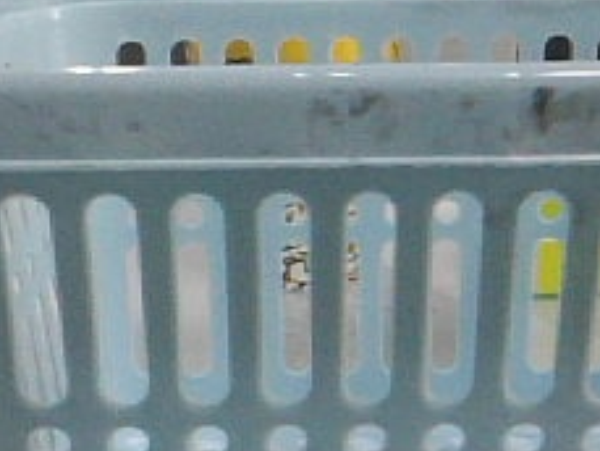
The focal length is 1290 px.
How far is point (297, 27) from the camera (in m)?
0.46
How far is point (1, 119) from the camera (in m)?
0.25
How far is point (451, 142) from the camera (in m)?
0.26
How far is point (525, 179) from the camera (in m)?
0.28
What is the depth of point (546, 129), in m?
0.26
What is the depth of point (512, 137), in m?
0.26
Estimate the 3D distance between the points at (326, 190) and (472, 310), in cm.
4.4
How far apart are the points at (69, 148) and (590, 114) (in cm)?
10.3
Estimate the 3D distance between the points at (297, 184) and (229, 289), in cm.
3.0
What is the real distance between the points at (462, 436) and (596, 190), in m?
0.07
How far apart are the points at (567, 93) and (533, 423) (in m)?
0.09
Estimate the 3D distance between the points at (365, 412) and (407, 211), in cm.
5.2
